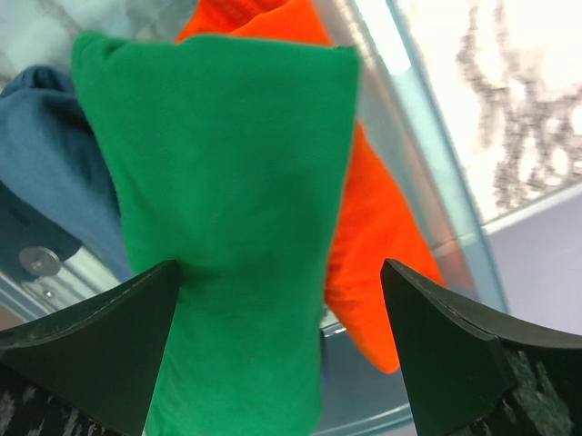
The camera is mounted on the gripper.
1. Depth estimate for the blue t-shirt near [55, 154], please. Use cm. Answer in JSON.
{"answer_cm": 16.1}
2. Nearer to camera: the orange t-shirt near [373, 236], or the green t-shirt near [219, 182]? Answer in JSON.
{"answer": "green t-shirt"}
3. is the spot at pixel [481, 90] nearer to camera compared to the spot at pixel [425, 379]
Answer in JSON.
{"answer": false}
